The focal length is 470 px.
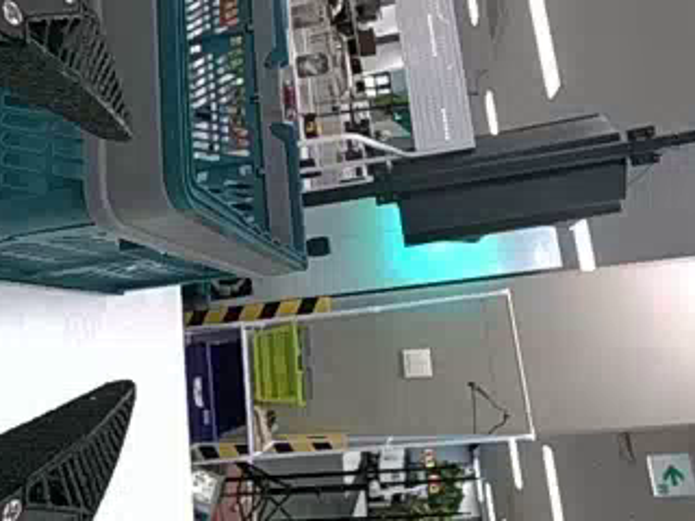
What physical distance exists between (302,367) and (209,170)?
1.598 meters

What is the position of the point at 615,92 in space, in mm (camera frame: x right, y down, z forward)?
(1787, -1127, 3228)

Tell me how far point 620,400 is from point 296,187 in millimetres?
2051

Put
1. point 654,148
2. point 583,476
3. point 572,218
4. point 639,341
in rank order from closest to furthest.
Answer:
point 654,148, point 572,218, point 639,341, point 583,476

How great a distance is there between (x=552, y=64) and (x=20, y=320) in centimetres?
469.3

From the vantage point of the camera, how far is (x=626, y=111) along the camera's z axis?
10.201ft

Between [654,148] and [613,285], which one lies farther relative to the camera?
[613,285]

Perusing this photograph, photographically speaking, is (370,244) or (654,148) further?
(370,244)

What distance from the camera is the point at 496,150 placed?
1554mm

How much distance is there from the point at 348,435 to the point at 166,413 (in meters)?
1.641

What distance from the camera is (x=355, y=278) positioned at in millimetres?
2313

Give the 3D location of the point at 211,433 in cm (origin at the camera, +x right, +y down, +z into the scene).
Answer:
(-50.5, 64.0, 171.8)

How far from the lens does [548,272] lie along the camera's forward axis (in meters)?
2.243

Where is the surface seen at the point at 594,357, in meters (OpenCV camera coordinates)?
(1.063, 0.419, 2.095)

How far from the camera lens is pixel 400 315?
2239mm

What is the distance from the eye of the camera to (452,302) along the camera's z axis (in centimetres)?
221.3

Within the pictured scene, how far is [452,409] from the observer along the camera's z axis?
84.21 inches

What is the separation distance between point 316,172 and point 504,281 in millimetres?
1057

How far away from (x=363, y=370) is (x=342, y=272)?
1.570ft

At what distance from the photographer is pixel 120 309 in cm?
61.3

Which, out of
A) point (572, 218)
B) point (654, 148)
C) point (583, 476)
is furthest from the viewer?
point (583, 476)

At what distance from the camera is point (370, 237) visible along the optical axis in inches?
91.76

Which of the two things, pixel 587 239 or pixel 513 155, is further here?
pixel 587 239
